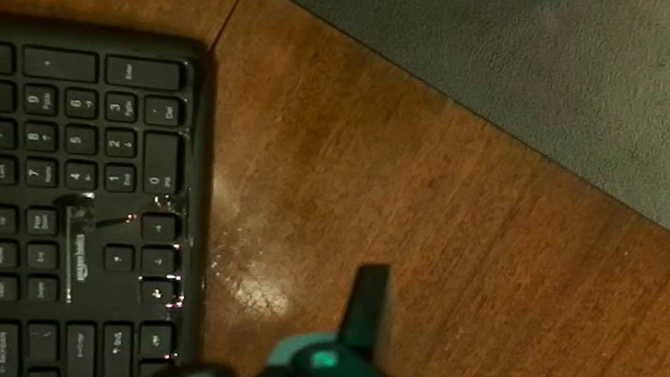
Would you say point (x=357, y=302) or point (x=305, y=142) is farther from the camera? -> Point (x=305, y=142) is further.
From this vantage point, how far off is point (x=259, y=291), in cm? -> Around 43.3 cm.
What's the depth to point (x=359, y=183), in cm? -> Roughly 42.1 cm from the viewpoint.
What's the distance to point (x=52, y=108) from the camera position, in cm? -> Its depth is about 38.6 cm.
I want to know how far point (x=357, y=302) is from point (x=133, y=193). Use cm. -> Straight line: 28.8 cm.
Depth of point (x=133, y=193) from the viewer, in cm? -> Its depth is about 40.2 cm.
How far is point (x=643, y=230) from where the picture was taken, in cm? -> Depth: 43.0 cm.
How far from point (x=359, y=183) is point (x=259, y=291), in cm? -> Around 8.9 cm, point to point.
